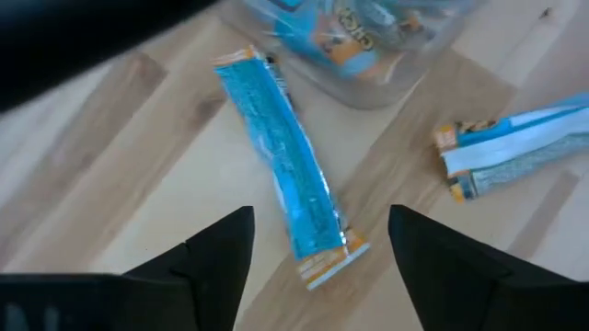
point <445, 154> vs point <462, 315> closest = Point <462, 315>.
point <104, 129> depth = 19.1 cm.
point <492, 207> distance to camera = 16.0 cm.
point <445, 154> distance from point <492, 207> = 4.1 cm.
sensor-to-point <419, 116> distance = 17.1 cm.
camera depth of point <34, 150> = 19.5 cm.
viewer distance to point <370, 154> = 17.1 cm.
